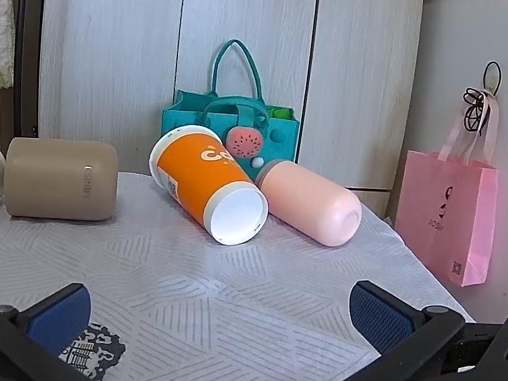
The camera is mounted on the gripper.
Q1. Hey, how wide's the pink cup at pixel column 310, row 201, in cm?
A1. About 5.9 cm.

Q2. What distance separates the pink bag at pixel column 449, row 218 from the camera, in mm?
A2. About 809 mm.

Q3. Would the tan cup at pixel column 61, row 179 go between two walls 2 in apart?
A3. No.

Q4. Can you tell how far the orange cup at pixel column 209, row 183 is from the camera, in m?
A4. About 0.366 m.

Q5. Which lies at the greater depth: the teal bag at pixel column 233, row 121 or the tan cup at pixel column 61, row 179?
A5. The teal bag.

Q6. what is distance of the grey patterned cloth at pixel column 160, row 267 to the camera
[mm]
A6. About 313 mm.

